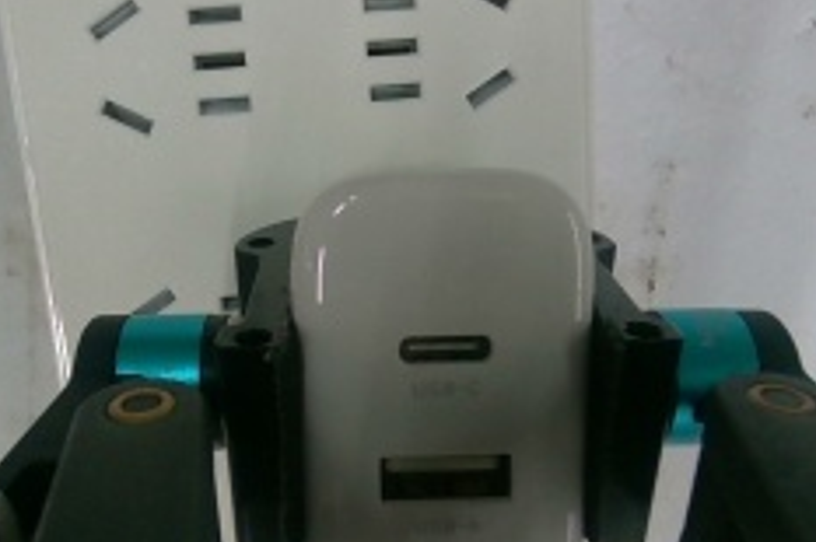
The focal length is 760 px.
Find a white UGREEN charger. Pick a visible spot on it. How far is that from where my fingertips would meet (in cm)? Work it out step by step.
Where the fingertips would meet: pixel (416, 372), depth ≈ 11.2 cm
White UGREEN charger: pixel (443, 267), depth ≈ 8.5 cm
Ahead = object depth - fingertip depth = 8.5 - 11.2 = -2.7 cm
Right of the fingertips ≈ 0.1 cm
Down from the fingertips ≈ -1.3 cm
Distance = √(ahead² + right² + down²) = √((-2.7)² + 0.1² + (-1.3)²) = 3.0 cm
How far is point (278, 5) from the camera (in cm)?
11.0
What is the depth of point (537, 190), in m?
0.086
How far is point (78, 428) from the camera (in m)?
0.070
